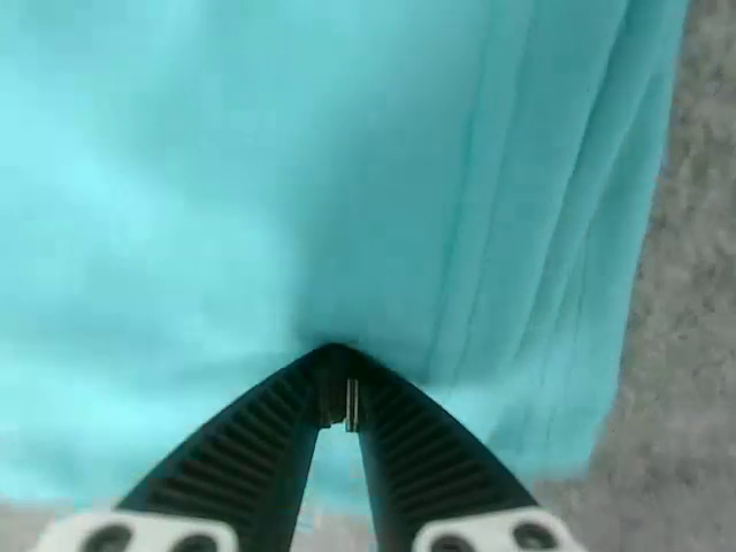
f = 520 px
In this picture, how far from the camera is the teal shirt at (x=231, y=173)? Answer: 111 mm
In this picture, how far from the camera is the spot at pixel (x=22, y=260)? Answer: 122 mm
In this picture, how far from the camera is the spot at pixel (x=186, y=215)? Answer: 116 mm
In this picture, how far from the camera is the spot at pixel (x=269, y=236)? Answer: 118 mm
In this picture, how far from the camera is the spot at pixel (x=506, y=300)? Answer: 123 mm
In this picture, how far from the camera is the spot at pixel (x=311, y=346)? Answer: 132 mm
